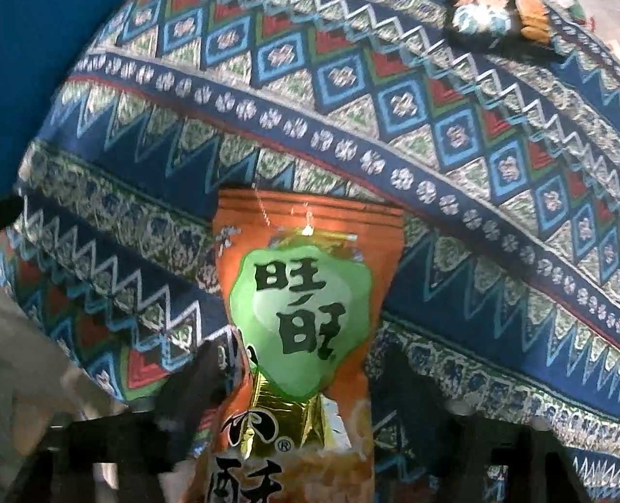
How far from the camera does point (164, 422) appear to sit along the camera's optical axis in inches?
2.50

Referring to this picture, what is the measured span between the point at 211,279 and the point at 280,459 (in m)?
0.09

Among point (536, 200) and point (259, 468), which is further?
point (536, 200)

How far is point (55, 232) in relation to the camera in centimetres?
13.0

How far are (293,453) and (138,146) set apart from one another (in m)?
0.16

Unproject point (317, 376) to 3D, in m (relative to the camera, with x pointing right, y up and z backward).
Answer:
(0.002, -0.033, -0.075)

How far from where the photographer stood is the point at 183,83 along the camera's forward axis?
141 mm

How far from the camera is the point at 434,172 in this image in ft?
0.46

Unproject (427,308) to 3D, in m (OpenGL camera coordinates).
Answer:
(0.056, -0.026, -0.133)

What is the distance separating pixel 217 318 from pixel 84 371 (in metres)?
0.09

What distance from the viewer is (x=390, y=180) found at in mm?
142

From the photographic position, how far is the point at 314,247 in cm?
10.6

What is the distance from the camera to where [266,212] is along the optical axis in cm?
12.5

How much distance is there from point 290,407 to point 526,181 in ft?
0.56

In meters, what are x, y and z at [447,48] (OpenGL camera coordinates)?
(0.087, 0.129, -0.142)

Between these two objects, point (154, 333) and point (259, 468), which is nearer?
point (259, 468)

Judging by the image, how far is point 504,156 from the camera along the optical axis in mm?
140

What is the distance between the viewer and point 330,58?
0.473ft

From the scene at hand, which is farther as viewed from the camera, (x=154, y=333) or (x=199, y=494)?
(x=154, y=333)

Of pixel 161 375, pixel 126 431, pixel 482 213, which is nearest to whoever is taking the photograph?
pixel 126 431

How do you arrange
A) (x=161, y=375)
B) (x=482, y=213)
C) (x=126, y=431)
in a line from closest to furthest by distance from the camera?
(x=126, y=431), (x=161, y=375), (x=482, y=213)

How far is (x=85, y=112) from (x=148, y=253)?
10.6 cm

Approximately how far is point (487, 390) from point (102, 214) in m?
0.23
